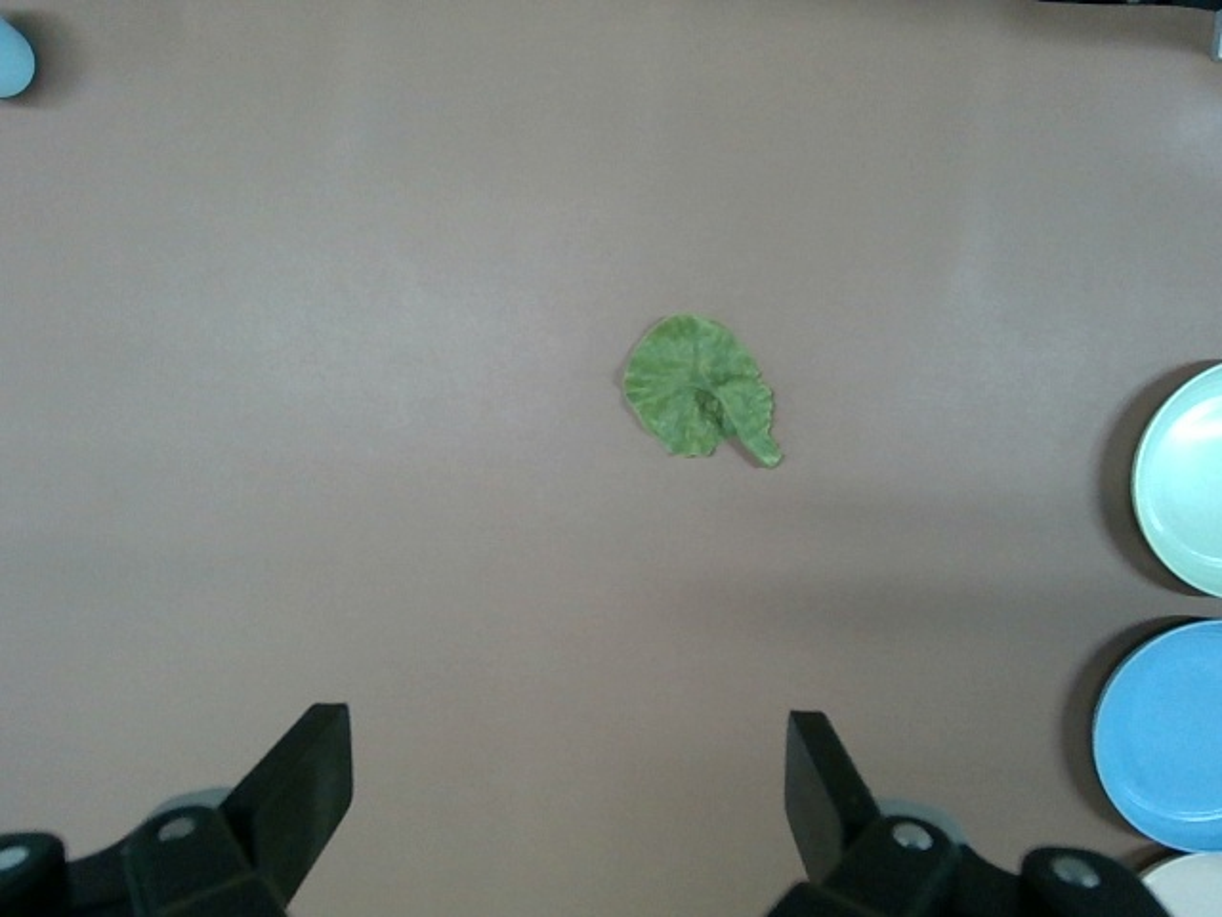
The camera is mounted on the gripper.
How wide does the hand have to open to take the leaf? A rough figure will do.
About 100 mm
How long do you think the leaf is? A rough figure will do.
About 150 mm
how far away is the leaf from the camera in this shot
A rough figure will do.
About 612 mm
